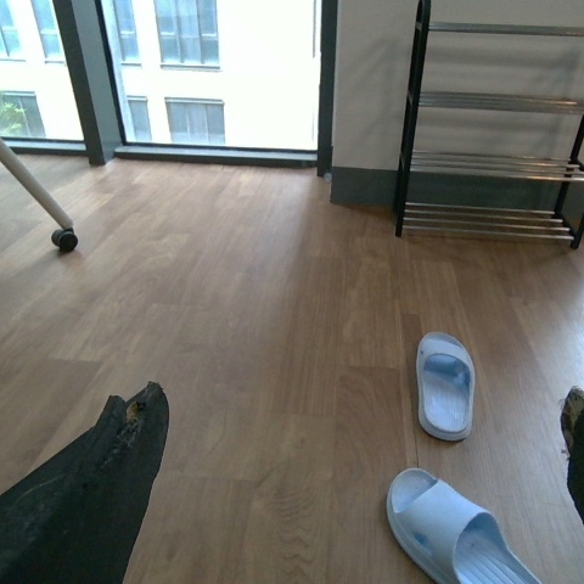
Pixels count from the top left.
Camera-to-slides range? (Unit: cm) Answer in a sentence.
The camera sees the slides at a depth of 80.4 cm.

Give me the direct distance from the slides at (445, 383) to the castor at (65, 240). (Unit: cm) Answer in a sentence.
From the slides to the castor it is 99.6 cm.

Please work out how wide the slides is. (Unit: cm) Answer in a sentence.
Width-wise, the slides comes in at 8.9 cm.

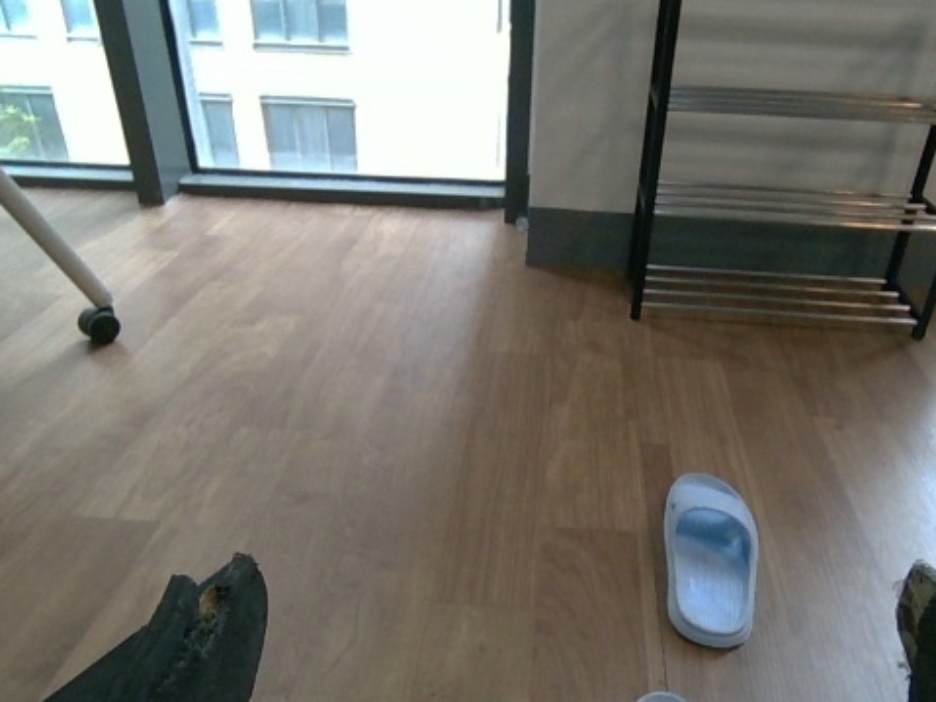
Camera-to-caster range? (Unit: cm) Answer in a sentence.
The camera sees the caster at a depth of 122.9 cm.

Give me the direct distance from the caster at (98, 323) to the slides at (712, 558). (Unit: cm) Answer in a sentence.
From the caster to the slides it is 100.1 cm.

